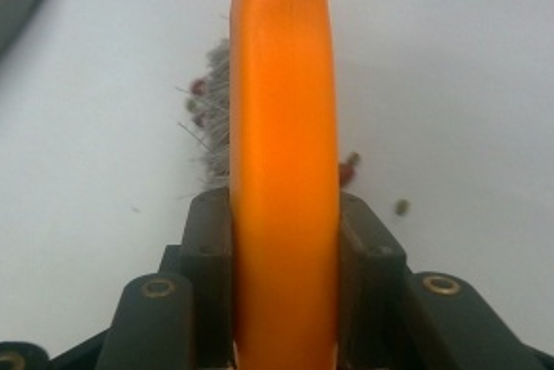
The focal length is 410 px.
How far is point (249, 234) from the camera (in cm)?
7.5
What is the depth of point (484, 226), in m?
0.132
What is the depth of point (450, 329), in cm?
6.1
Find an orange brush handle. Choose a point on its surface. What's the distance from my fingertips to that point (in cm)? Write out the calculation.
Where the fingertips would meet: at (276, 259), depth ≈ 11.2 cm
Orange brush handle: at (285, 190), depth ≈ 7.3 cm
Forward = object depth - fingertip depth = 7.3 - 11.2 = -3.9 cm
Right of the fingertips ≈ -0.2 cm
Down from the fingertips ≈ -1.5 cm
Total distance = √(forward² + right² + down²) = √((-3.9)² + (-0.2)² + (-1.5)²) = 4.2 cm
